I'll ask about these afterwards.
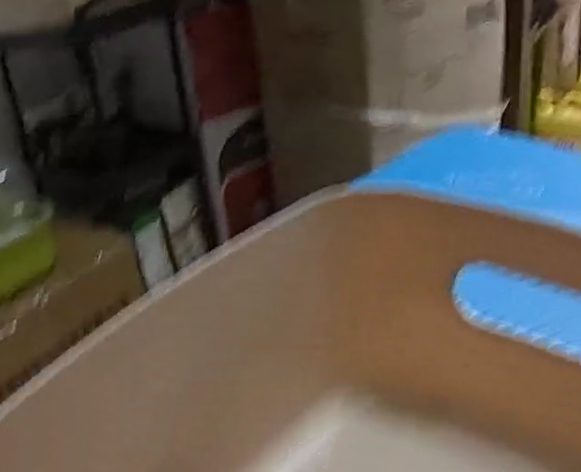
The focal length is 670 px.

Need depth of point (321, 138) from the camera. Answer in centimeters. 110.6 cm
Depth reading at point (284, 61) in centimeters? 108.6 cm
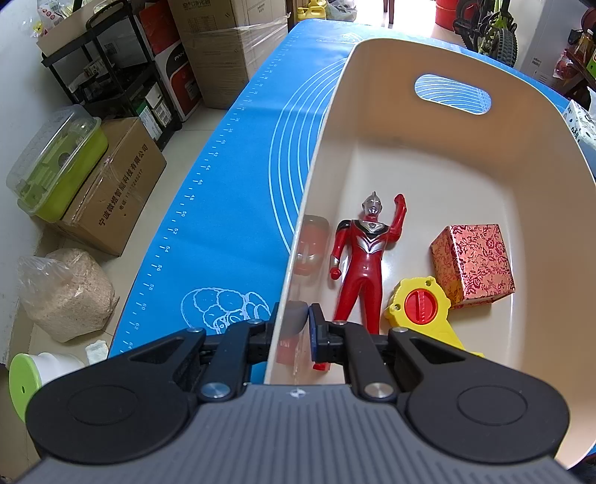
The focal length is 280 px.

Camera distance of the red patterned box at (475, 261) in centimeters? 17.5 cm
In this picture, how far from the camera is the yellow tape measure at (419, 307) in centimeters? 17.8 cm
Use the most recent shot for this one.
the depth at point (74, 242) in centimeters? 71.7 cm
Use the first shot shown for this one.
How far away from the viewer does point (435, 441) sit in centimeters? 31.6 cm
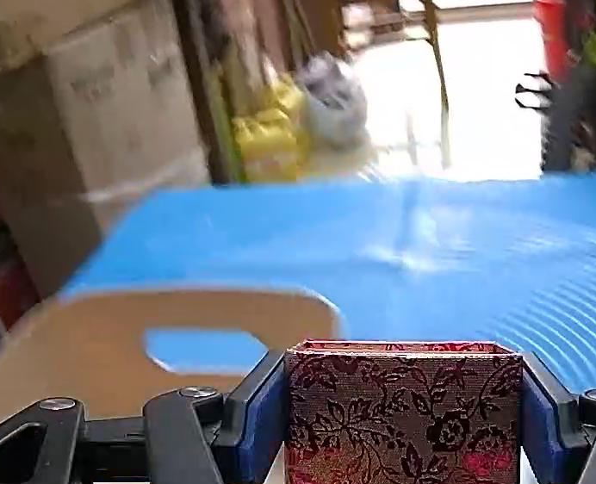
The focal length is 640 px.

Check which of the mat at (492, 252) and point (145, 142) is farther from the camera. point (145, 142)
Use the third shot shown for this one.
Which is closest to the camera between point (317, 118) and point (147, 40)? point (147, 40)
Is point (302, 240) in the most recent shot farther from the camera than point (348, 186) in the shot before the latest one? yes
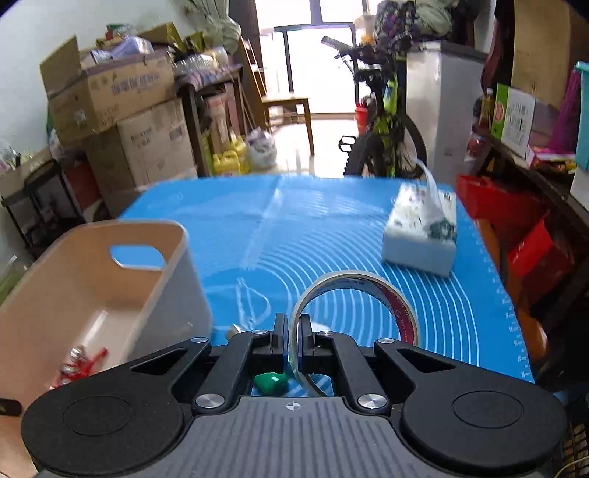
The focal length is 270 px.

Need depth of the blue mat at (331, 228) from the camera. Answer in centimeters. 40.0 cm
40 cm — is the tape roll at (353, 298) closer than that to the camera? yes
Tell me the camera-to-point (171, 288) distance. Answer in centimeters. 18.1 cm
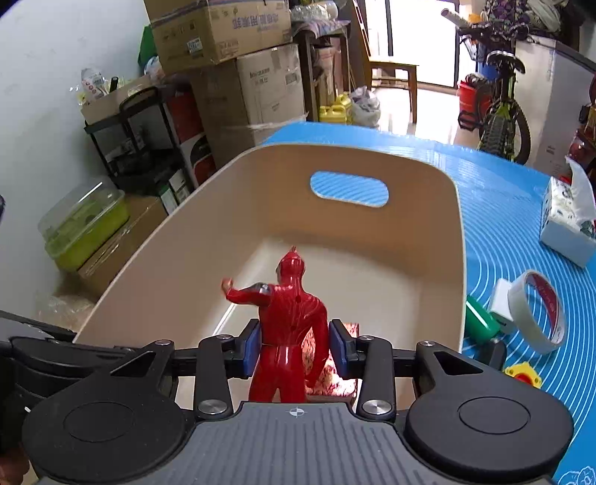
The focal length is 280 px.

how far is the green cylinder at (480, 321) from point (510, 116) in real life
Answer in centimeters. 88.9 cm
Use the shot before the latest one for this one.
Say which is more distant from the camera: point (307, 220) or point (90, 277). point (307, 220)
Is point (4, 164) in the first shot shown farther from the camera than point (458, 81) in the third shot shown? no
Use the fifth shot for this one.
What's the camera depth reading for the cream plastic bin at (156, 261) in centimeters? 19.0 cm
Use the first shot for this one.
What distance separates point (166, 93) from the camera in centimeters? 115.7 cm
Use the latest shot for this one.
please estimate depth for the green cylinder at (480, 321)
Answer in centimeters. 20.9 cm
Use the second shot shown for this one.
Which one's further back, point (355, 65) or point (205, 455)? point (355, 65)
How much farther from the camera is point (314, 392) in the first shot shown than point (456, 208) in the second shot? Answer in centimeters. 9.6 cm
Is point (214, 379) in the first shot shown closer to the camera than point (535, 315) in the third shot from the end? yes
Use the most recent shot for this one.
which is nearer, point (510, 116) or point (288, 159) point (288, 159)
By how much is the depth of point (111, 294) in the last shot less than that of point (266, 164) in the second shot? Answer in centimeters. 11.8 cm
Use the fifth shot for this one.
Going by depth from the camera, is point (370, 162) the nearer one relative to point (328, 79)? yes
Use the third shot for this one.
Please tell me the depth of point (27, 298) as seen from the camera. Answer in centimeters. 127.6 cm
